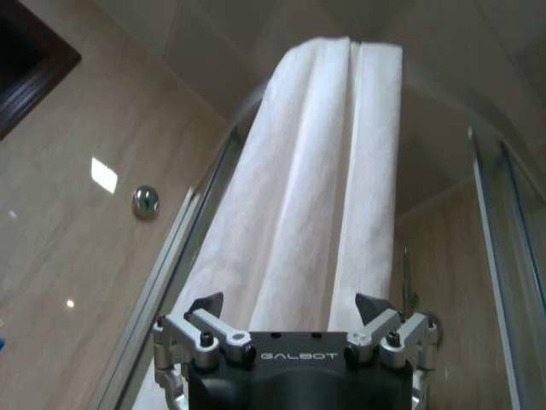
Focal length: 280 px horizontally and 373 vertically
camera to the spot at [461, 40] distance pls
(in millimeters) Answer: about 818mm
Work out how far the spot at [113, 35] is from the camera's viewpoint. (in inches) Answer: about 43.3in
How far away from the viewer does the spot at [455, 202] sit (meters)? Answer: about 1.087m
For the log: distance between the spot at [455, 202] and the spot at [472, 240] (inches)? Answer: about 6.3in
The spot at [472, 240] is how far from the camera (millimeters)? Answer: about 964mm
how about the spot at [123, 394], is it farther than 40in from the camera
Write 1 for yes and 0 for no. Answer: 0
